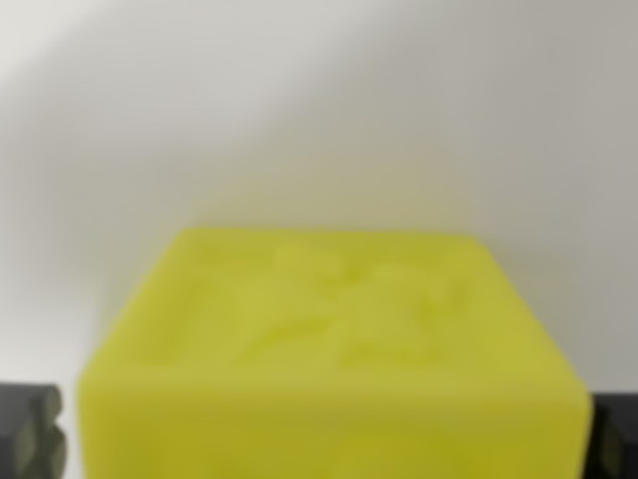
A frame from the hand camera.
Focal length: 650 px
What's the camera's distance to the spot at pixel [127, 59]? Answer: 0.108 meters
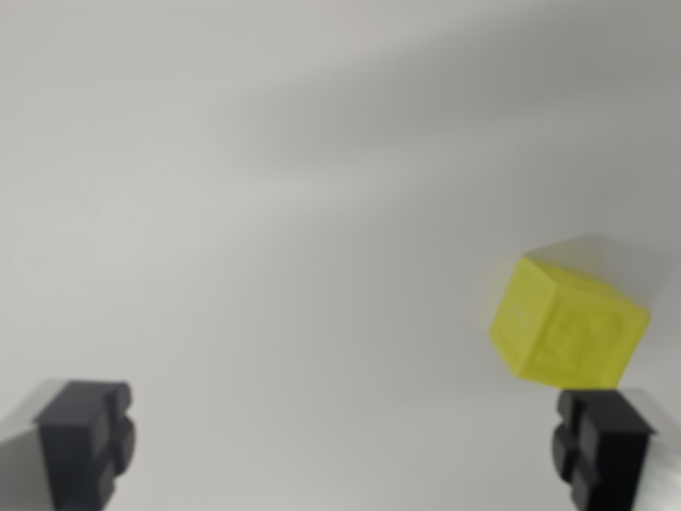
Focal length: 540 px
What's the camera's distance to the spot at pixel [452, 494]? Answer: 0.367 meters
